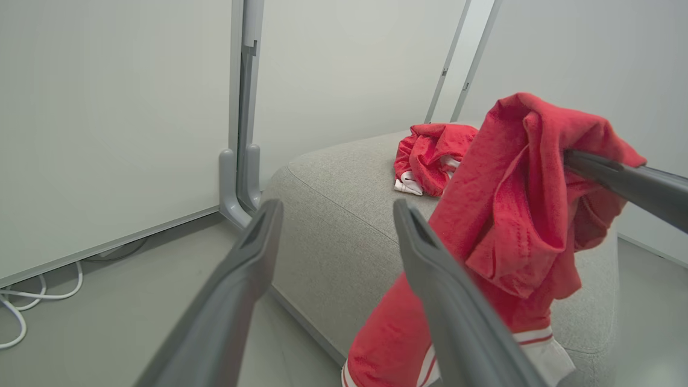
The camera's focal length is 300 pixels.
Q: For this photo, is the spot at pixel 636,308 or the spot at pixel 315,316 closer to the camera?
A: The spot at pixel 315,316
Q: Report the point-to-point distance between the spot at pixel 427,26 and the spot at pixel 636,308.
A: 1155mm
Q: Give an estimate of the distance between the spot at pixel 132,339 and the spot at pixel 243,56.
A: 611mm
Q: Say whether the spot at pixel 63,279 is located less than 1000mm from the camera that shot this.
A: Yep
Q: Give the depth of the spot at pixel 427,26 relative to the camera.
A: 1075mm
Q: I'd like the distance from the camera to the spot at pixel 304,278.
A: 475mm
Q: Looking at this photo, what's the depth of the spot at pixel 132,339?
A: 529mm
